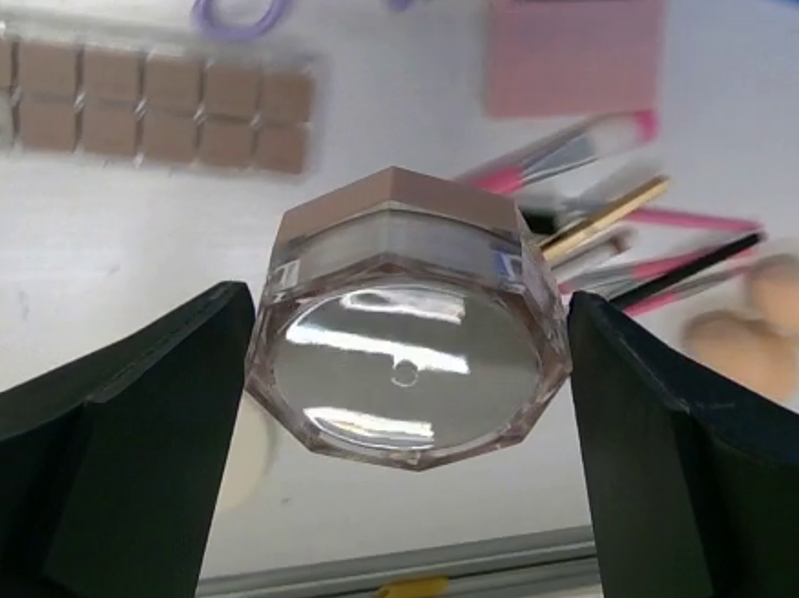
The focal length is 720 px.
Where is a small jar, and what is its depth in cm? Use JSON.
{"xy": [405, 396], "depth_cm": 14.7}
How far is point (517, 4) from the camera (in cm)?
28.1
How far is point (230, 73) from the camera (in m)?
0.268
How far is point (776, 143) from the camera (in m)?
0.336
